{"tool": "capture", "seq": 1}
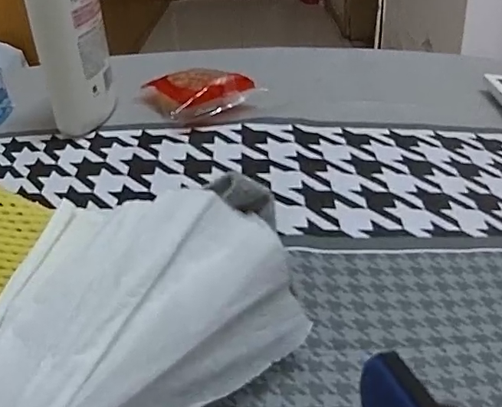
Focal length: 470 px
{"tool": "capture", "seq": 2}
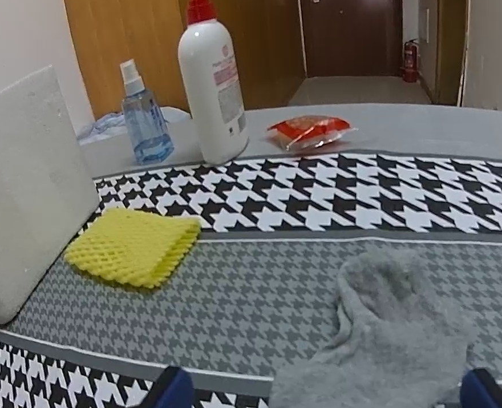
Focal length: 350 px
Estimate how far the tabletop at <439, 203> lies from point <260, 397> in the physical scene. About 0.191 meters.
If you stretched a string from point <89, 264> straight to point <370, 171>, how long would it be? About 0.243 meters.
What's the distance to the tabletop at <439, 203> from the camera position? About 0.237 meters.
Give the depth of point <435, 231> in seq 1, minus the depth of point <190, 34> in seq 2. -0.056 meters.
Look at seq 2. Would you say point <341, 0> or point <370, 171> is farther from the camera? Point <341, 0>.
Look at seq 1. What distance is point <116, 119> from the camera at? About 0.348 meters.
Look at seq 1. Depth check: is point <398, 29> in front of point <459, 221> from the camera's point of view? No.
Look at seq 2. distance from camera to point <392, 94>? About 2.838 meters.
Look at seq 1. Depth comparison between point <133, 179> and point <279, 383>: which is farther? Point <133, 179>.
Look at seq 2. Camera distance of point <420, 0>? About 2.674 meters.
